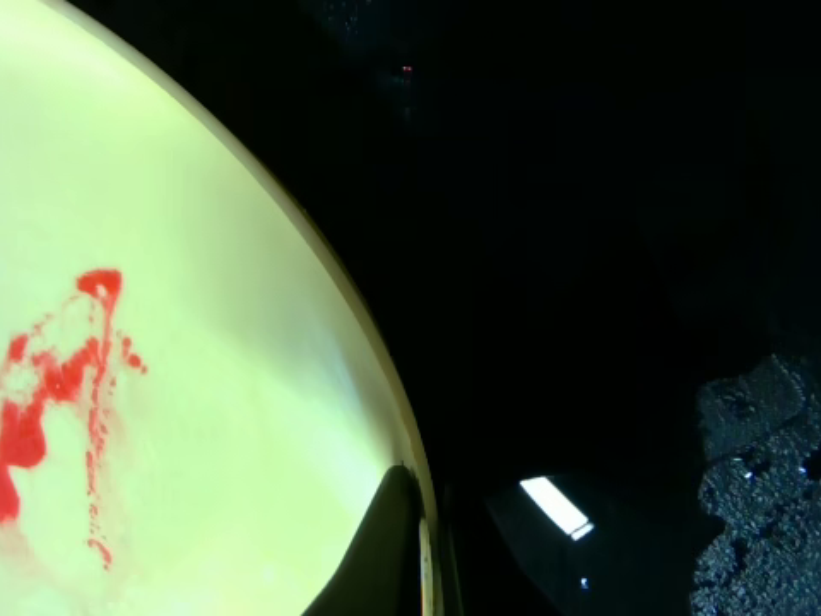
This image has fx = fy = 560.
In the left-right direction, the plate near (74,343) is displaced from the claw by 6.4 cm left.
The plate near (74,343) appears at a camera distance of 10.5 cm.
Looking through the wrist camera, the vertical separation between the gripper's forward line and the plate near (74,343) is 2.1 cm up.
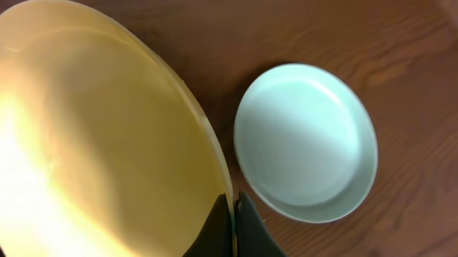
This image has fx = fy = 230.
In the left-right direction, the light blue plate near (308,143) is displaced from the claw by 10.0 cm right.
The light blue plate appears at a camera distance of 28.9 cm.
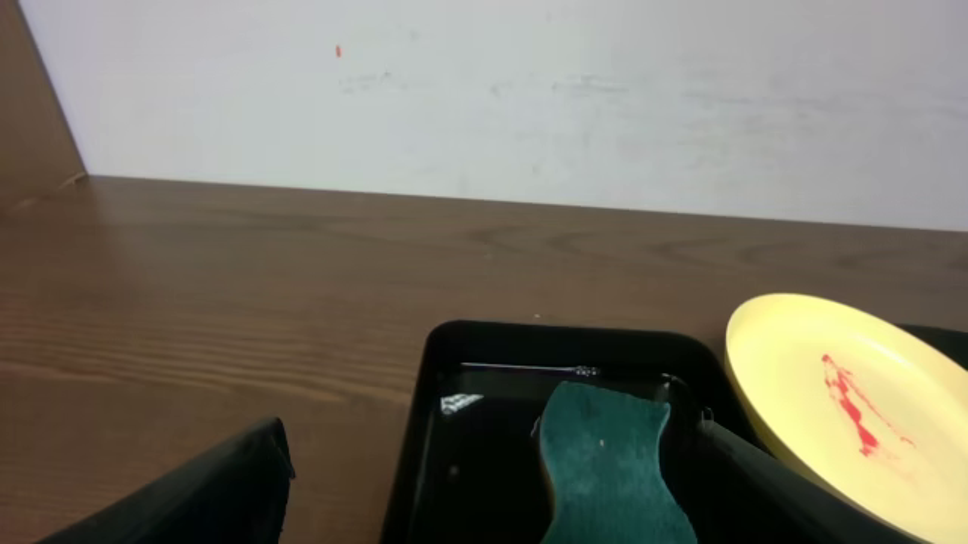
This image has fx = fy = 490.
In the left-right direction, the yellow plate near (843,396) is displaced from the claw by 23.0 cm right.
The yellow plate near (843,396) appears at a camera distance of 31.3 cm.
